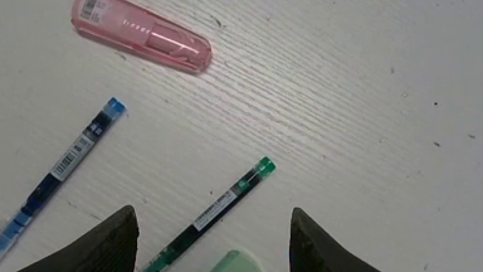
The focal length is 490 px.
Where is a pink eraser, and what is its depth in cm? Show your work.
Pixel: (102, 17)
Endpoints: (73, 3), (209, 62)
Size in the image = sqrt((209 - 73)^2 + (62 - 3)^2) = 148 px
Physical size: about 8.7 cm
Depth = focal length * physical size / size in the image = 490 * 8.7 / 148 = 28.8 cm
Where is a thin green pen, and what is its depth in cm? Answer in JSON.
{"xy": [264, 168], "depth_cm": 29.1}
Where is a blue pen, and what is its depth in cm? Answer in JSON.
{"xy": [1, 238], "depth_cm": 28.7}
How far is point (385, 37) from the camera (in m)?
0.301
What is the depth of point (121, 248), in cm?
12.8
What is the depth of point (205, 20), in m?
0.301
